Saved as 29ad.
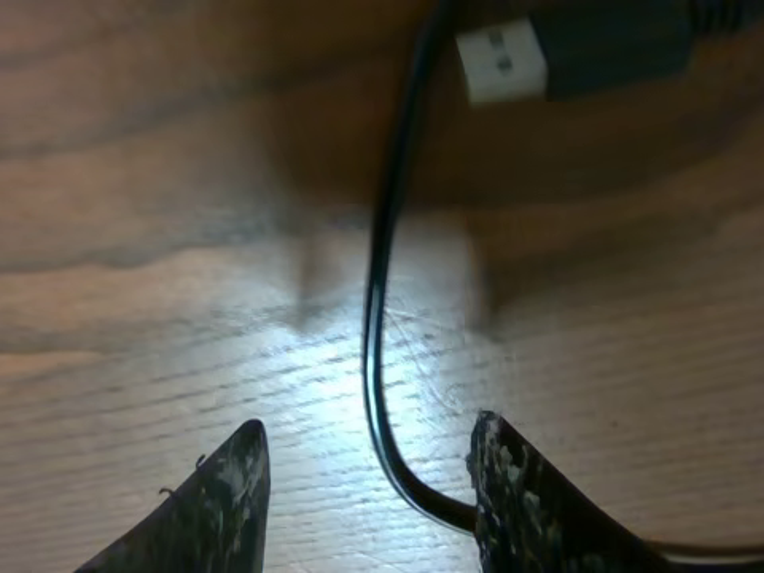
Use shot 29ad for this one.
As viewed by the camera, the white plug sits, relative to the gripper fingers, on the right.
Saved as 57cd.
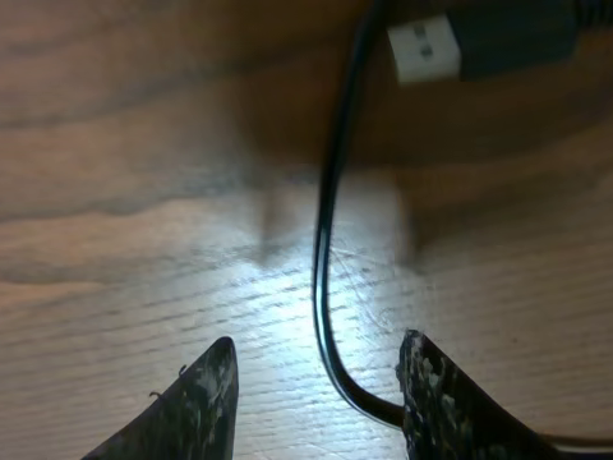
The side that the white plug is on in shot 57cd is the right.
